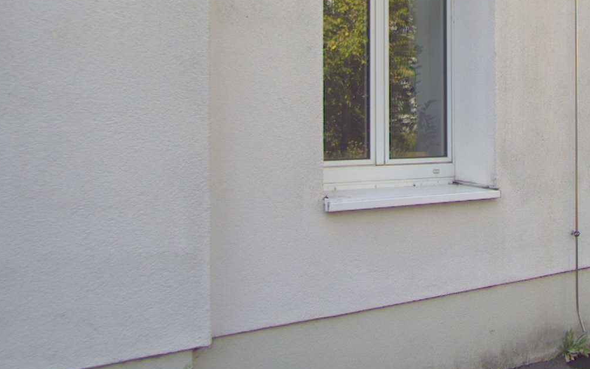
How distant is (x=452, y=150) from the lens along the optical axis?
3.68 m

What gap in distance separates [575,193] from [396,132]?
4.11ft

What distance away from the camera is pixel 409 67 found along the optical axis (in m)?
3.72

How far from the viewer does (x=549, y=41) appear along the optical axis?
3411 mm

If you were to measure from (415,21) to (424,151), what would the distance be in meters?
0.93

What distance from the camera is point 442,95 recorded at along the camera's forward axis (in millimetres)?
3611

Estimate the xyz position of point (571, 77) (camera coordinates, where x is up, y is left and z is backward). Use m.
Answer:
(0.66, -1.80, -3.50)

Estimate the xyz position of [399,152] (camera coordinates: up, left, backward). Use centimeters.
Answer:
(21, -72, -390)

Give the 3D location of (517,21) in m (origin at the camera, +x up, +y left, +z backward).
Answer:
(0.95, -1.35, -3.29)

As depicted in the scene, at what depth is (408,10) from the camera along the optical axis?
13.4ft

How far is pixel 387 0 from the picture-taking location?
3394 mm

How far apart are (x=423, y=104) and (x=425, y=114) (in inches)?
5.7

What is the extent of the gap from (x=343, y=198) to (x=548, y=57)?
5.17ft

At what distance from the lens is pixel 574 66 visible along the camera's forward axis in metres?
3.53

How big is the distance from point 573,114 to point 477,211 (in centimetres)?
102

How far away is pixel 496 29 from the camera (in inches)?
127

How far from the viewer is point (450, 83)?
363 centimetres

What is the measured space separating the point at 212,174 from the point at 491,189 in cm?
168
